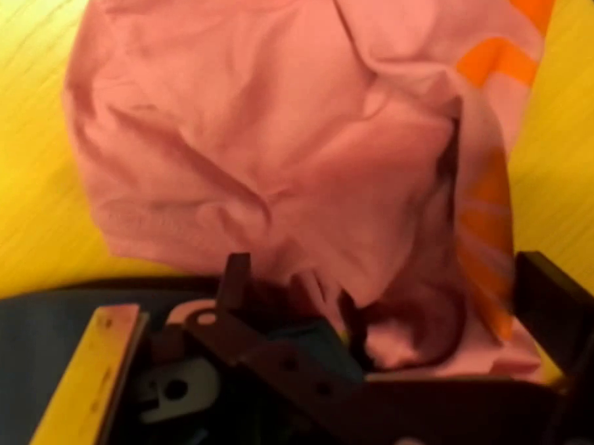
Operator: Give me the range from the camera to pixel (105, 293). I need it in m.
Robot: 0.179 m
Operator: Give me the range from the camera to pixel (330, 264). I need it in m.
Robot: 0.196 m
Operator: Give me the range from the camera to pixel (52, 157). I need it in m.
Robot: 0.181 m
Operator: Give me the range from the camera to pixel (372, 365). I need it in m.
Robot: 0.204 m
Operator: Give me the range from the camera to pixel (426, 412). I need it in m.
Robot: 0.085 m
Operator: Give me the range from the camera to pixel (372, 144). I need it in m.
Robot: 0.186 m
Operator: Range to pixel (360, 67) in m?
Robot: 0.179 m
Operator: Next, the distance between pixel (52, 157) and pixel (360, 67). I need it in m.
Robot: 0.120 m
